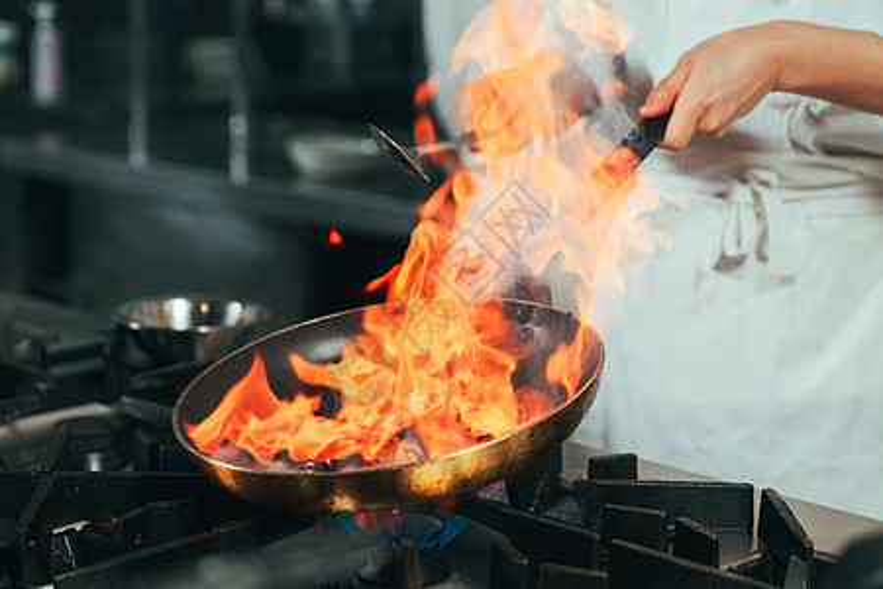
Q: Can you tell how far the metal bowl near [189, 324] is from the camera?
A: 151.4 centimeters
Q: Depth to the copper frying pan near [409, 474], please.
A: 105.2 centimeters
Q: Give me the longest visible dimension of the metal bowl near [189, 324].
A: 13.6 centimeters
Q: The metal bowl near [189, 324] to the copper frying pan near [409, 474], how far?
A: 51.7 centimeters
